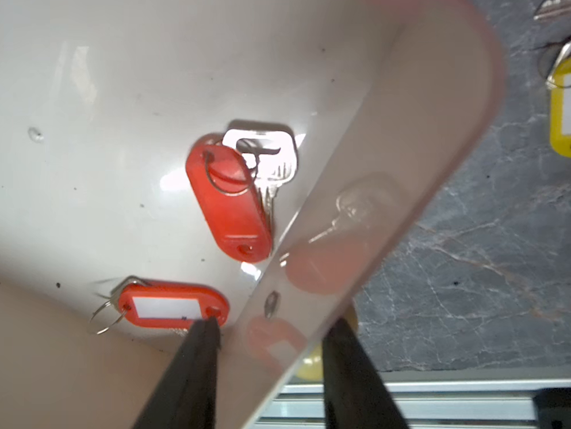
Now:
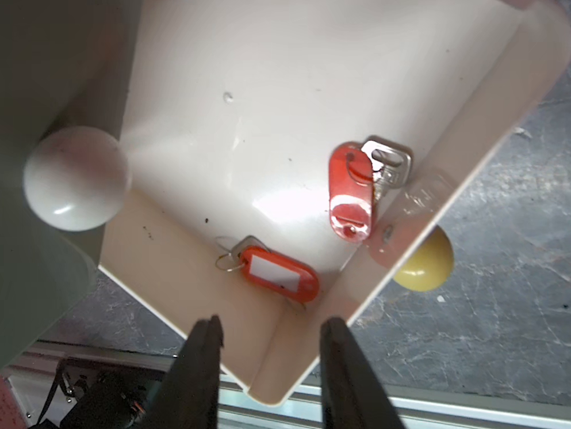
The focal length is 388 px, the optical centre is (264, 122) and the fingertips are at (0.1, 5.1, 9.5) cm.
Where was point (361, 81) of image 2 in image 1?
[206, 79]
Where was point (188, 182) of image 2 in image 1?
[22, 241]
